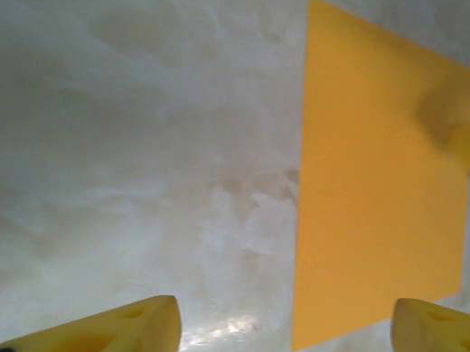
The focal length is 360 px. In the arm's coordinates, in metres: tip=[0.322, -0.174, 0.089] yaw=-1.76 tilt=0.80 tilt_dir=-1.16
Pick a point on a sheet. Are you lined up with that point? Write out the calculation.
Sheet: at (384, 182)
Spot straight below the gripper: (172, 259)
Gap right in the image ≈ 0.144 m
Gap up in the image ≈ 0.031 m
Image right, in the arm's axes = (cos(yaw), sin(yaw)) = (cos(-1.76), sin(-1.76)) = (-0.188, -0.982)
Image up, in the arm's axes = (-sin(yaw), cos(yaw)) = (0.982, -0.188)
Move = gap right · image right + gap up · image up = 0.144 · (-0.188, -0.982) + 0.031 · (0.982, -0.188) = (0.003, -0.147) m
New position = tip + move = (0.322, -0.174) + (0.003, -0.147) = (0.325, -0.321) m
Length of the move = √(0.003² + (-0.147)²) = 0.147 m
Lined up (within 0.02 m)? 0.147 ≥ 0.02, so no
